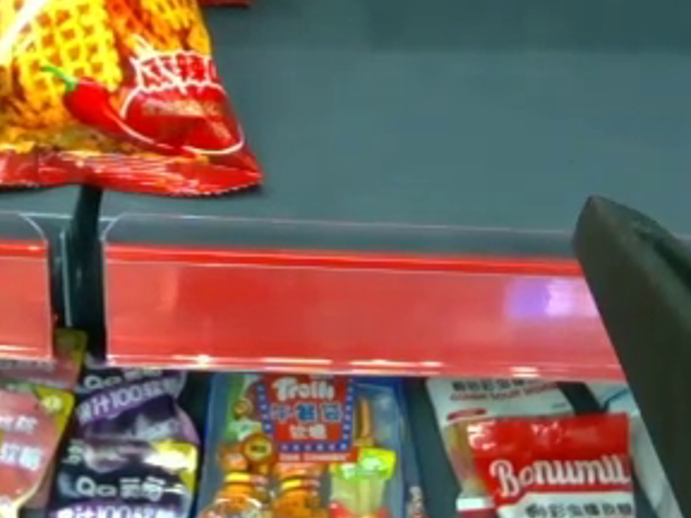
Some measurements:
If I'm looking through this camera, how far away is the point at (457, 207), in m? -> Along the camera's viewing axis, the point at (457, 207) is 0.274 meters out.
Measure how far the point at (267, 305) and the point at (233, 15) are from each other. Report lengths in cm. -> Between the point at (267, 305) and the point at (233, 15), the distance is 16.7 centimeters.
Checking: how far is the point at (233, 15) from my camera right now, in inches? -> The point at (233, 15) lies at roughly 13.8 inches from the camera.
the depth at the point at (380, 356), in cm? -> The range from the camera to the point at (380, 356) is 25.5 centimeters.
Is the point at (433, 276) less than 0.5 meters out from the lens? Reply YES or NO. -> YES
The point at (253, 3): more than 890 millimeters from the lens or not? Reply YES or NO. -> NO
